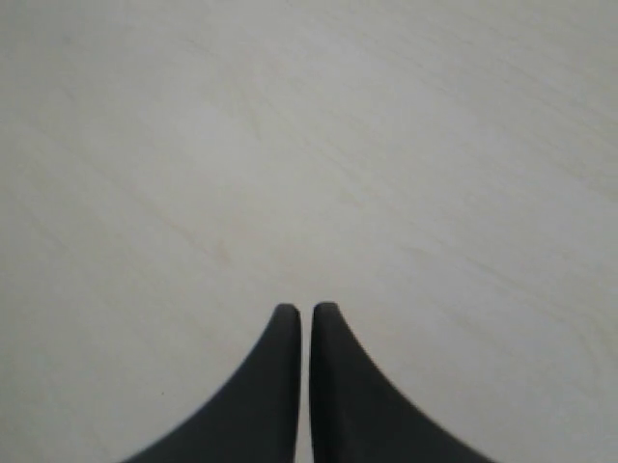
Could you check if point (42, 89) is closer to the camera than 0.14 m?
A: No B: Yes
A
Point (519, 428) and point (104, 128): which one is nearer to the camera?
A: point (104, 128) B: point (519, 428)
B
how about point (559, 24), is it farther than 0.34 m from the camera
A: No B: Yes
A
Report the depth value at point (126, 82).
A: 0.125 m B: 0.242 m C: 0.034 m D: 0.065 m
B
